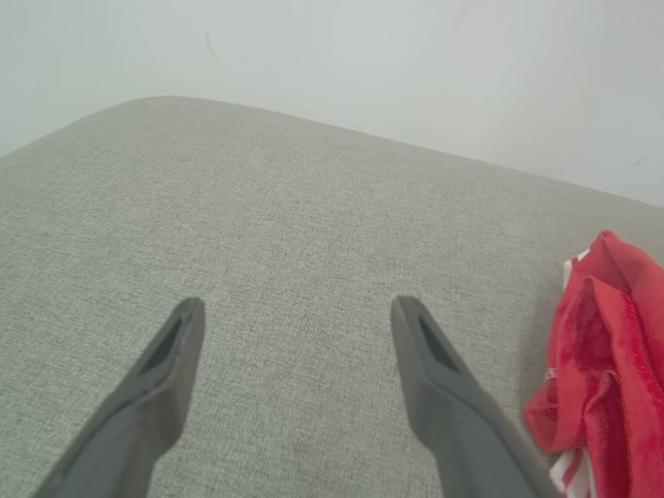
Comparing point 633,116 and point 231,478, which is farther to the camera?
point 633,116

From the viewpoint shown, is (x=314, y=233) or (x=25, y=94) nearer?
(x=314, y=233)

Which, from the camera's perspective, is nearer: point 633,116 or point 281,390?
point 281,390

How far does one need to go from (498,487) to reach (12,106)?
0.92 meters

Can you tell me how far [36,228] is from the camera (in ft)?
0.86

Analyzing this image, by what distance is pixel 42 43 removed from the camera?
2.231 feet

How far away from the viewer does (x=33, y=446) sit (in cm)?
16.1

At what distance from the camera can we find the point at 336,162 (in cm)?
39.3

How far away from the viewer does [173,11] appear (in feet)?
2.09

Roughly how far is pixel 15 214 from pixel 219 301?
6.14 inches

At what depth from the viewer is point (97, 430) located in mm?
67

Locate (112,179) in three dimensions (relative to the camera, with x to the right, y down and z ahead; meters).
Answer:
(-0.155, -0.050, 0.318)

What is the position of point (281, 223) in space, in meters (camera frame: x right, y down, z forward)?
(-0.032, -0.016, 0.294)

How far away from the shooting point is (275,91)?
66.4 centimetres

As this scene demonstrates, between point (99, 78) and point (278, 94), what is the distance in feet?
0.93

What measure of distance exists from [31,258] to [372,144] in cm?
31.2

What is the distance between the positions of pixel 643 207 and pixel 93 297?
1.561ft

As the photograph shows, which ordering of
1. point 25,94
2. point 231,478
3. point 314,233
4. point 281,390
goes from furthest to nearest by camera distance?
point 25,94, point 314,233, point 281,390, point 231,478

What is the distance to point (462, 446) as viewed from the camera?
0.07 meters

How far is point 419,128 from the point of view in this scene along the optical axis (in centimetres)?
65.9

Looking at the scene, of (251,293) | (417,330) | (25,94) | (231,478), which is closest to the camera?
(417,330)

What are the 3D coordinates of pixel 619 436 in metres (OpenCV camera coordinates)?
(0.108, 0.070, 0.172)

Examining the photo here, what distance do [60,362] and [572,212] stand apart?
1.267ft
